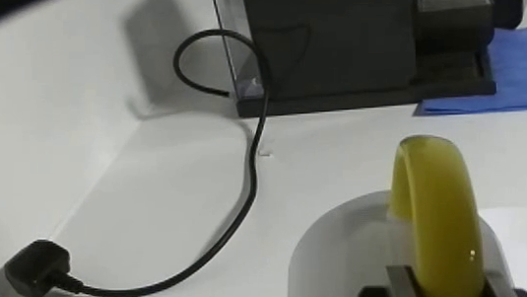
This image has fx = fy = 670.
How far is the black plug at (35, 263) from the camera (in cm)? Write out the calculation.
Physical size ≈ 4.3 cm
Opposite edges: (25, 248), (53, 289)
Apparent size = √((53 - 25)² + (289 - 248)²) = 50 px
Distance = focal length × physical size / apparent size = 670 × 4.3 / 50 = 57.6 cm
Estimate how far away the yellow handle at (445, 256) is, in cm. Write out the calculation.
Physical size ≈ 1.6 cm
Opposite edges: (414, 264), (481, 248)
Apparent size = √((481 - 414)² + (264 - 248)²) = 69 px
Distance = focal length × physical size / apparent size = 670 × 1.6 / 69 = 15.5 cm
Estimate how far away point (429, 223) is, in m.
0.156
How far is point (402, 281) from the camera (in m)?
0.156
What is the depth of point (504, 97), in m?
0.778
